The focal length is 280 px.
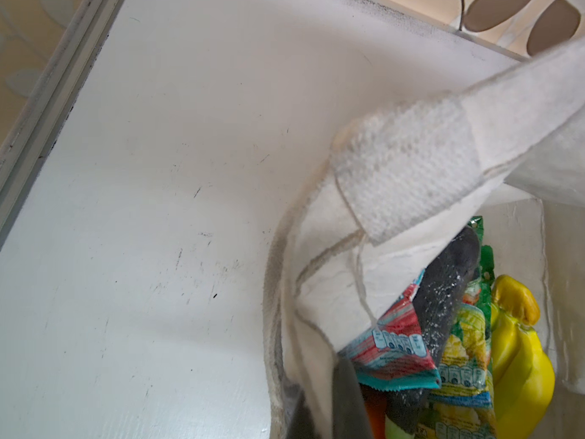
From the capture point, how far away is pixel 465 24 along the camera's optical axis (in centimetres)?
44.4

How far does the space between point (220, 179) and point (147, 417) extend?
223 millimetres

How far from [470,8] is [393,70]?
181mm

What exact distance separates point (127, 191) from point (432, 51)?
0.456 meters

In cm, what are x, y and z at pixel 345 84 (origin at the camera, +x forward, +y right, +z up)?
(38.5, 7.5, 17.5)

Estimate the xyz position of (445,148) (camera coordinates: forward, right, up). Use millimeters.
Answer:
(62, 36, 16)

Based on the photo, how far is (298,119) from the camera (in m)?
0.364

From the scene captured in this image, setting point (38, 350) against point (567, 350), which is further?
point (38, 350)

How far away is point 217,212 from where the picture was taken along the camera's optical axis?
1.069 ft

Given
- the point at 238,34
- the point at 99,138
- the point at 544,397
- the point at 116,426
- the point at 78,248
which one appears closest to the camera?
the point at 544,397

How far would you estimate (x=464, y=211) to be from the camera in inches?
2.80

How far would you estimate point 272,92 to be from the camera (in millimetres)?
369

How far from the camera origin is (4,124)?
36.3 cm

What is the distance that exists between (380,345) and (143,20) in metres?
0.436

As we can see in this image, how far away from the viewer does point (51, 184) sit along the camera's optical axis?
32.0 centimetres

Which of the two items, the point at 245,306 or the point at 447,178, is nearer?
the point at 447,178

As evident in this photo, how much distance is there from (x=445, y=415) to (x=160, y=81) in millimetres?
425

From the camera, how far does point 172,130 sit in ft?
1.129

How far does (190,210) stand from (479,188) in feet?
0.987

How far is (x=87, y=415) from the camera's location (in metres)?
0.275

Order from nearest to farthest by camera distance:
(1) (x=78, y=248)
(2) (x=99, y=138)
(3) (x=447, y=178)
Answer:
(3) (x=447, y=178), (1) (x=78, y=248), (2) (x=99, y=138)

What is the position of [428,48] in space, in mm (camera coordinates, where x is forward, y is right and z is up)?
(416, 214, 251)

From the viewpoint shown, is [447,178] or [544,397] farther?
[544,397]
